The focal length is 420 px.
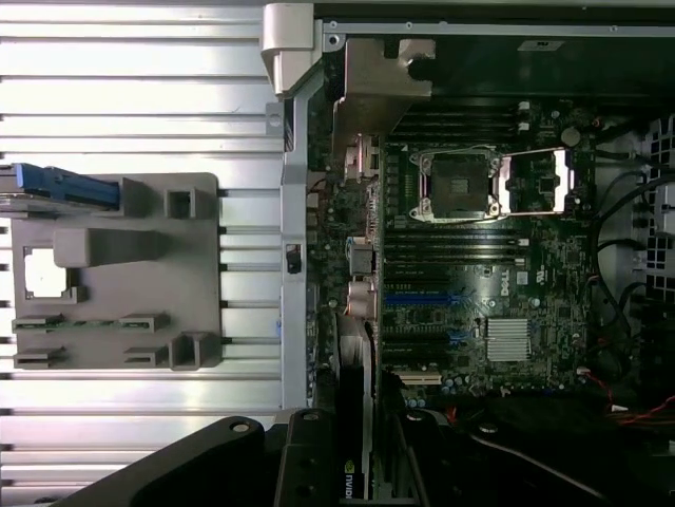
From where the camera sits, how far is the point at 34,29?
1.430 feet

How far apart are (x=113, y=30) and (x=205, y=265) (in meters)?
0.268

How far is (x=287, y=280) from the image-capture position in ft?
0.917

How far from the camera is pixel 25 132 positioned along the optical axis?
1.446ft

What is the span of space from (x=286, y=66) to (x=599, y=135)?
348 mm

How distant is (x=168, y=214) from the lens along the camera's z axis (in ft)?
1.310

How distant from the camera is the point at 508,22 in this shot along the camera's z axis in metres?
0.273

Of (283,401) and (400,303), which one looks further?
(400,303)

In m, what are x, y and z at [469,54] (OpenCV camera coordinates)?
(0.101, -0.155, 0.313)

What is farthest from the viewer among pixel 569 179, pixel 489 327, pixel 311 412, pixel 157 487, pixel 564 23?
pixel 489 327

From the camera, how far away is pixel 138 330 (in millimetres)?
419

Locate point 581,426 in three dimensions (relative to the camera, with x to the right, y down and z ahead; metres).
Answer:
(0.213, 0.146, 0.356)

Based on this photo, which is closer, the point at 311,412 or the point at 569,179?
the point at 311,412

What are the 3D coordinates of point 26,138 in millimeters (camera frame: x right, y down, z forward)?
(-333, -128, 441)

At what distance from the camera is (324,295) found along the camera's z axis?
0.430 meters

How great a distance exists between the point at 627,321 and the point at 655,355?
0.042 metres

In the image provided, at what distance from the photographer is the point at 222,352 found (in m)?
0.452

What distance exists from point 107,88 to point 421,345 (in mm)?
430

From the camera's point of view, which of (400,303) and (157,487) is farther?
(400,303)

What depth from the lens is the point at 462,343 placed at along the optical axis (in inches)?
17.02

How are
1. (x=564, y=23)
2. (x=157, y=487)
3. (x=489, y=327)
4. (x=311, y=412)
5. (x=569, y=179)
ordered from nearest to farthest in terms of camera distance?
(x=157, y=487), (x=311, y=412), (x=564, y=23), (x=569, y=179), (x=489, y=327)

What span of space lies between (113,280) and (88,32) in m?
0.265

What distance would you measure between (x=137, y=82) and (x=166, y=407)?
35.1 cm
